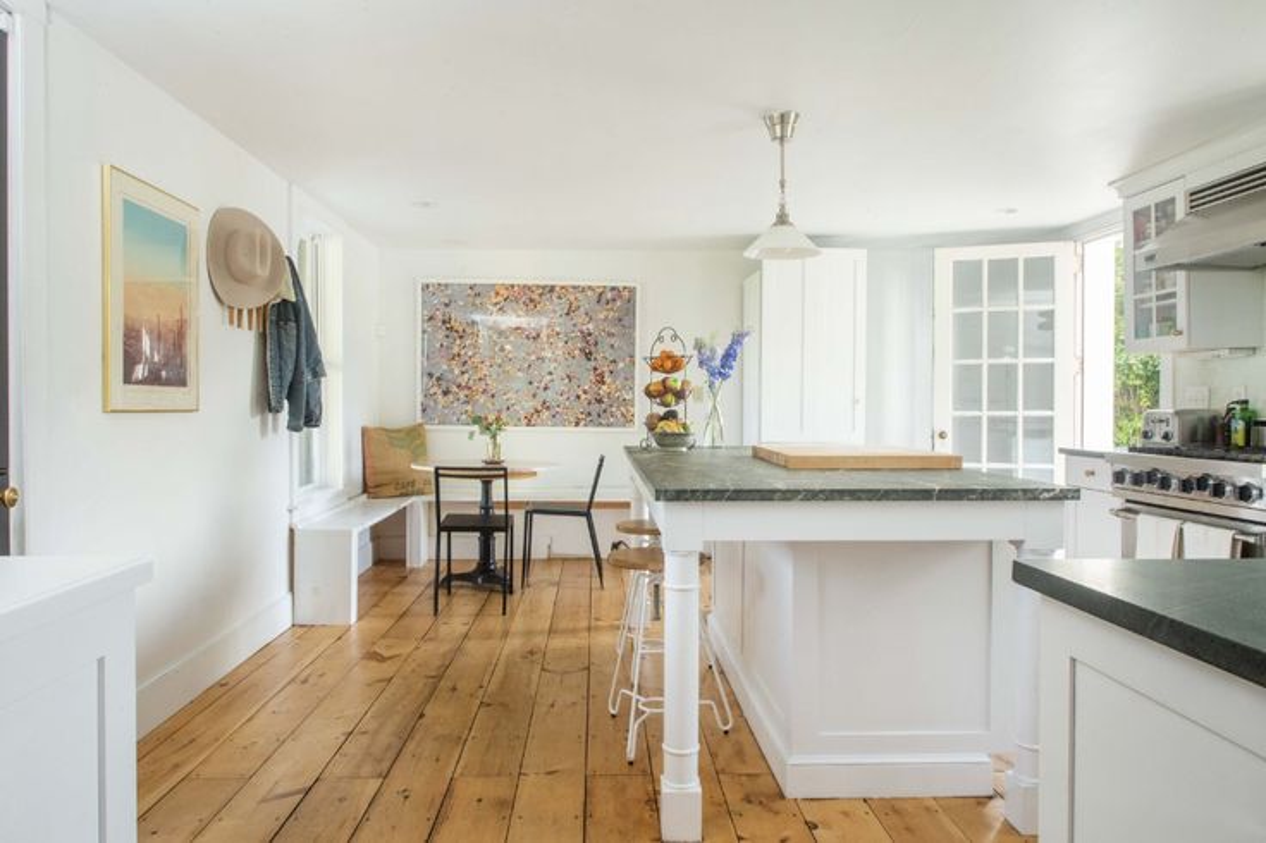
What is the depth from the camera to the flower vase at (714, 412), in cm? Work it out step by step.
Opposite edges: (718, 383), (712, 446)
Real size across the line of sight: about 27.6 cm
Apparent size = sqrt((718 - 712)^2 + (446 - 383)^2) = 63 px
Focal length: about 800 px
Depth = focal length * real size / apparent size = 800 * 27.6 / 63 = 350.5 cm
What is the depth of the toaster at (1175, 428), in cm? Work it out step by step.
Opposite edges: (1140, 427), (1211, 428)
Real size across the line of sight: about 31.5 cm
Apparent size = sqrt((1211 - 1140)^2 + (428 - 427)^2) = 71 px
Depth = focal length * real size / apparent size = 800 * 31.5 / 71 = 354.9 cm
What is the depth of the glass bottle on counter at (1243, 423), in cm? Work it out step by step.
Opposite edges: (1241, 399), (1241, 448)
Real size across the line of sight: about 20.7 cm
Apparent size = 448 - 399 = 49 px
Depth = focal length * real size / apparent size = 800 * 20.7 / 49 = 338.0 cm
